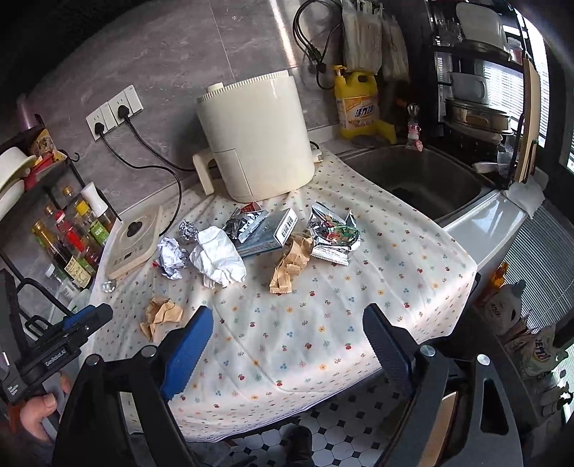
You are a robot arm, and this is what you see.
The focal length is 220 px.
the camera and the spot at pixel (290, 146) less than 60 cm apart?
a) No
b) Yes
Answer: b
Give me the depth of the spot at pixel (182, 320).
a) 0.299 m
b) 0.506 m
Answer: a
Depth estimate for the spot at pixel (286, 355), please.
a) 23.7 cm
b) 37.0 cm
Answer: a
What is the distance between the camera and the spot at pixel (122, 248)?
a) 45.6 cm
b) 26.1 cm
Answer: a
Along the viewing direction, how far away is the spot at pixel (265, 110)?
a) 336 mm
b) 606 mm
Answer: a
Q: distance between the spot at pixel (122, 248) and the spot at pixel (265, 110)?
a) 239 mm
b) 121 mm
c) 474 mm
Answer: c
